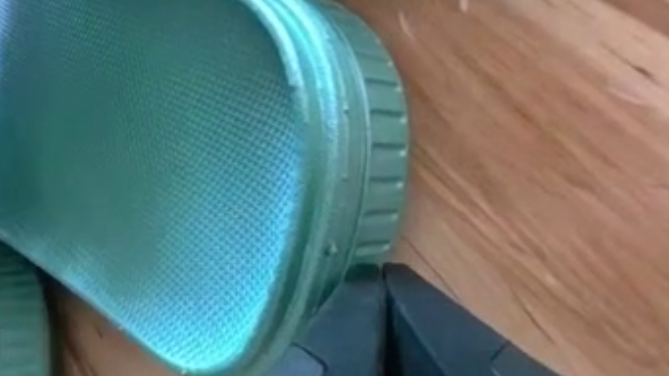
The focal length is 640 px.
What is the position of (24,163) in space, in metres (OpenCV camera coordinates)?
(-0.081, -0.006, 0.163)

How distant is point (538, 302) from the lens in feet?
0.340

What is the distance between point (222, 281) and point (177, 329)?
0.017 m

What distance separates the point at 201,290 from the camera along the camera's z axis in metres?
0.126

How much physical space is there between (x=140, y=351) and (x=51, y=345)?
57mm

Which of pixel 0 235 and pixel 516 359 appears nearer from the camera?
pixel 516 359

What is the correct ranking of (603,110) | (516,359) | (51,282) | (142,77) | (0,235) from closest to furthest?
1. (516,359)
2. (603,110)
3. (142,77)
4. (0,235)
5. (51,282)

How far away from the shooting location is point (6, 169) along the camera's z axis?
16.8cm

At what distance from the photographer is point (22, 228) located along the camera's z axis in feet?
0.542

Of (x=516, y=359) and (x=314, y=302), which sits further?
(x=314, y=302)

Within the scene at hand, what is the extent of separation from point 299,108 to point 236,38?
0.022 metres

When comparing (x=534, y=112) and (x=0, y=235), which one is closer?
(x=534, y=112)

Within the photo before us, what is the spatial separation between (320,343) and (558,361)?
4.7 cm

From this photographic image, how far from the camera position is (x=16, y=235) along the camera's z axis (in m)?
0.167

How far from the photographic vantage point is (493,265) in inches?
4.27

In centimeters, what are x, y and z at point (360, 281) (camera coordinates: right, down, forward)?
(0.4, 1.4, 9.6)

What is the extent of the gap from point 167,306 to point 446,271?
59 millimetres

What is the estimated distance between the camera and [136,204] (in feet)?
0.453

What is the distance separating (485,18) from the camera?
0.350 feet

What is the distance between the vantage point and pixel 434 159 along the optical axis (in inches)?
4.53

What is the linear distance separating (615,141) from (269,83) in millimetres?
57

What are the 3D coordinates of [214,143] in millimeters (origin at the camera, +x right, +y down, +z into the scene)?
(-23, -9, 123)

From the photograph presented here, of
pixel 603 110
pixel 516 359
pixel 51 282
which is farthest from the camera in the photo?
pixel 51 282
